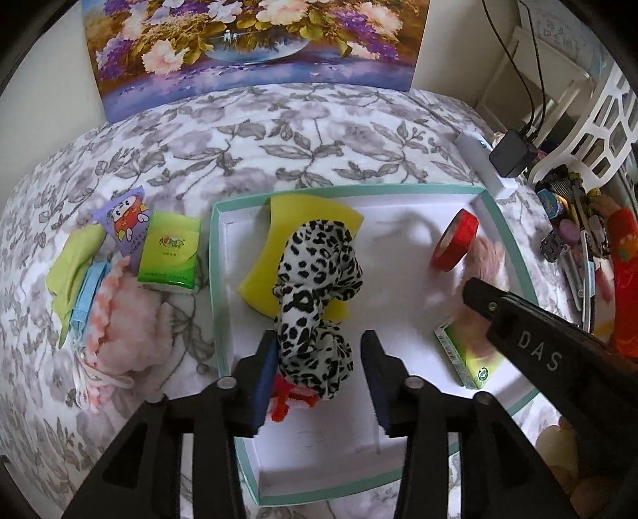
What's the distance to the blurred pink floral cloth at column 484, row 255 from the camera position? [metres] 0.146 metres
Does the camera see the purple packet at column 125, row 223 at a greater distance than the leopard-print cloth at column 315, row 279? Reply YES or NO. YES
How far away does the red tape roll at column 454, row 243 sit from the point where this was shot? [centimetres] 17.0 centimetres
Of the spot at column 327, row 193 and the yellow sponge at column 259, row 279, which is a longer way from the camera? the spot at column 327, row 193
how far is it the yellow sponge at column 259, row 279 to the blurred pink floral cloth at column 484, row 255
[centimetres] 16.0 centimetres
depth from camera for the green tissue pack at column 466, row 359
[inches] 6.2 inches
